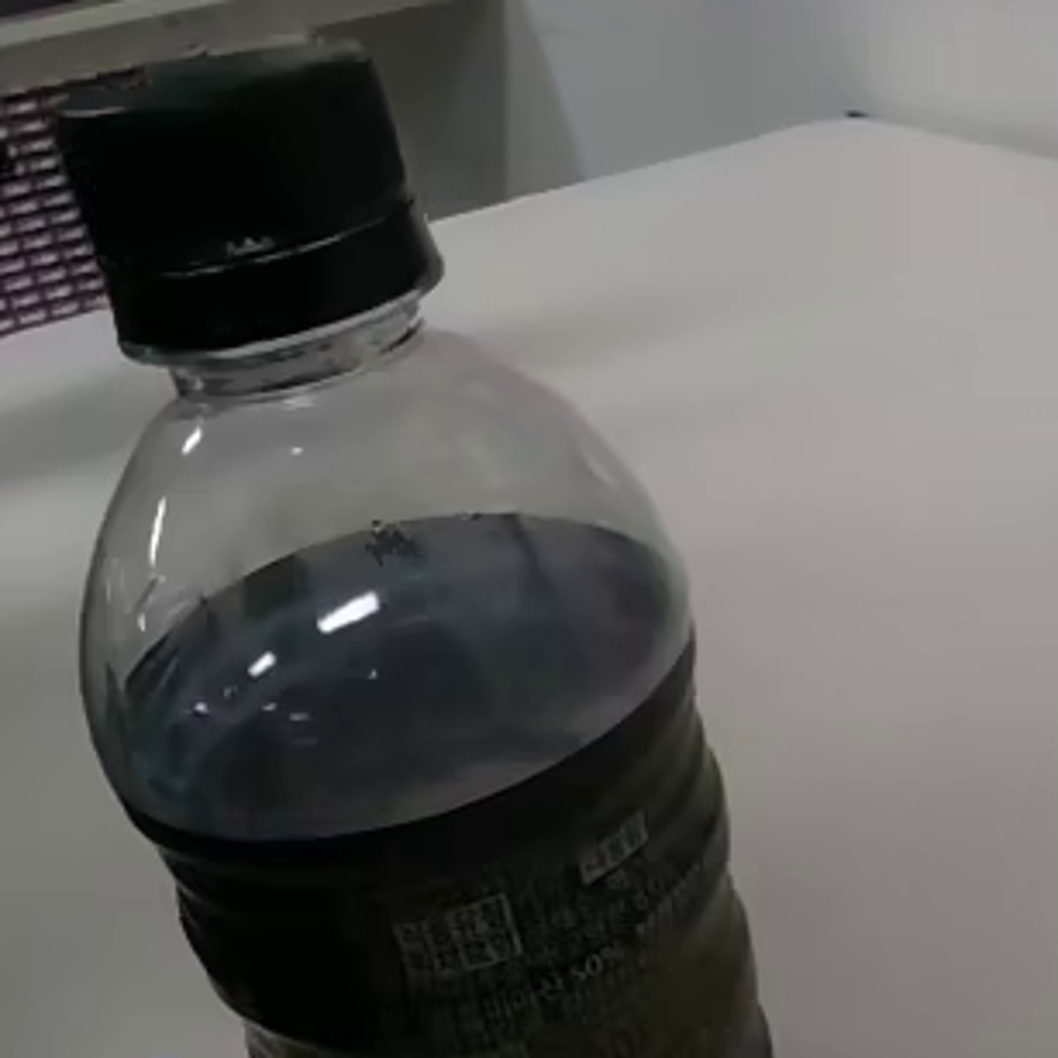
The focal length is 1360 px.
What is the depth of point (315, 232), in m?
0.124
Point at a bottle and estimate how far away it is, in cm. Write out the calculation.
Position in the image: (401, 701)
Edge pixels: (123, 796), (689, 691)
Size in the image = √((689 − 123)² + (796 − 691)²) = 576 px
True size ≈ 6.1 cm
Distance = focal length × true size ÷ size in the image = 1360 × 6.1 ÷ 576 = 14.4 cm
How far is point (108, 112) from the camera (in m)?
0.118
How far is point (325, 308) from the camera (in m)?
0.127
